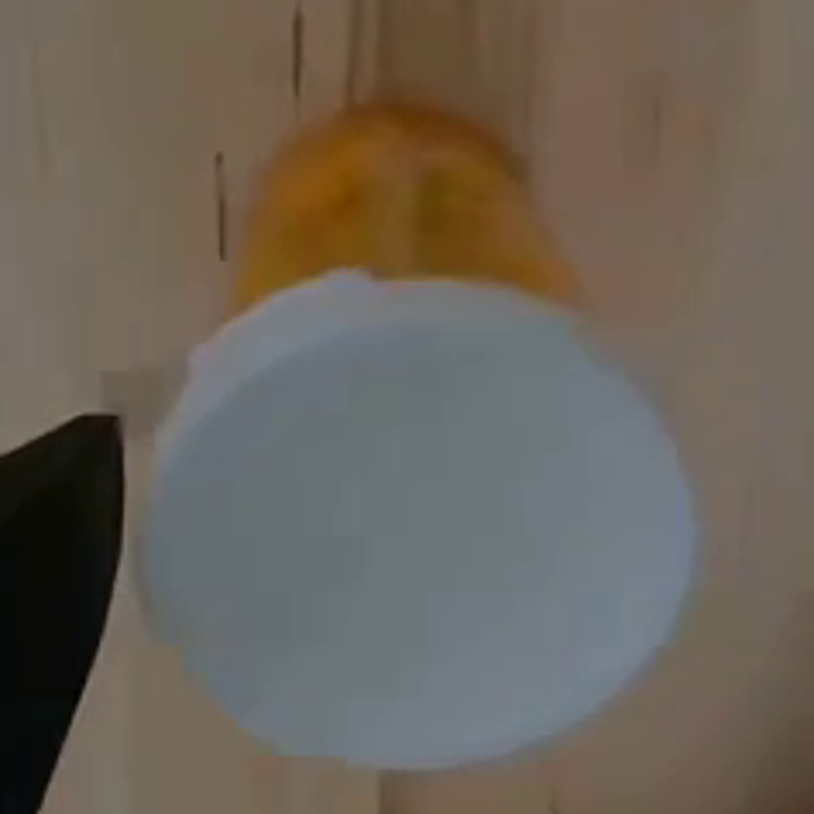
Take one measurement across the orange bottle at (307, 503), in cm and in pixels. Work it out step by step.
Real span ≈ 3.9 cm
Edge pixels: (146, 594), (592, 343)
Span in pixels = √((592 - 146)² + (594 - 343)²) = 512 px
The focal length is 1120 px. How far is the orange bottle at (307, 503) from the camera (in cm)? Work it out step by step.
Distance from the camera = focal length × real span / span in pixels = 1120 × 3.9 / 512 = 8.5 cm
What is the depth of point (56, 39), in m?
0.134
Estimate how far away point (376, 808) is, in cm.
19.0
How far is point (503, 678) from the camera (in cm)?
9.0
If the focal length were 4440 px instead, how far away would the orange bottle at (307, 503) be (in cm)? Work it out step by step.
Distance from the camera = focal length × real span / span in pixels = 4440 × 3.9 / 512 = 33.8 cm
